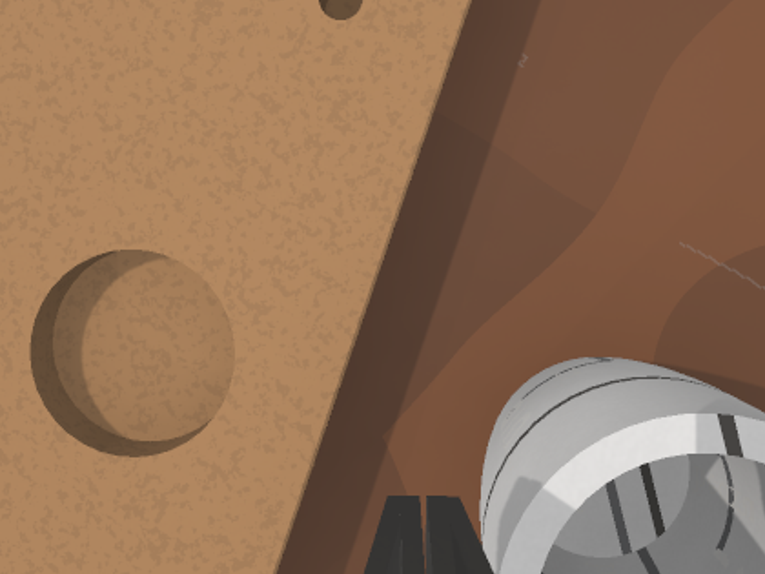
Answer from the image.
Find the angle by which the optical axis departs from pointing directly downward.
6°
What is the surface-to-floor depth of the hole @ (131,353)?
0.9 cm
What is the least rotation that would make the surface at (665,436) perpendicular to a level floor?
90°
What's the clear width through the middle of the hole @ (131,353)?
3.4 cm
